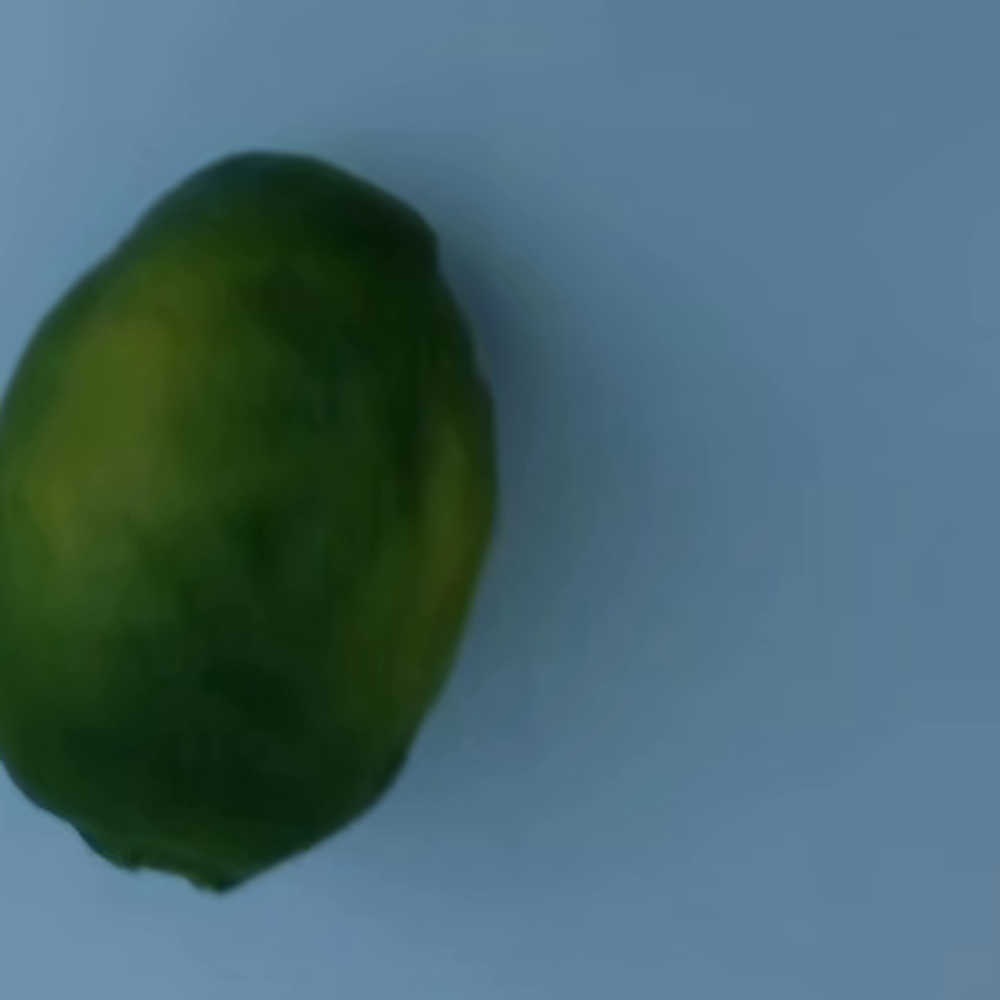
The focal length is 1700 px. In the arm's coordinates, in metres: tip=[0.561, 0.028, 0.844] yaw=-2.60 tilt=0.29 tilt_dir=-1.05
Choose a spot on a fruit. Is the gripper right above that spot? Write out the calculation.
Fruit: pixel (218, 543)
Spot straight below the gripper: (346, 679)
Error right in the image ≈ -0.014 m
Error up in the image ≈ 0.015 m
Image right, in the arm's axes = (cos(yaw), sin(yaw)) = (cos(-2.60), sin(-2.60)) = (-0.857, -0.516)
Image up, in the arm's axes = (-sin(yaw), cos(yaw)) = (0.516, -0.857)
Move = error right · image right + error up · image up = -0.014 · (-0.857, -0.516) + 0.015 · (0.516, -0.857) = (0.020, -0.006) m
Goal = tip + move = (0.561, 0.028) + (0.020, -0.006) = (0.581, 0.022) m
Distance to move = √(0.020² + (-0.006)²) = 0.021 m
Lined up (within 0.02 m)? 0.021 ≥ 0.02, so no
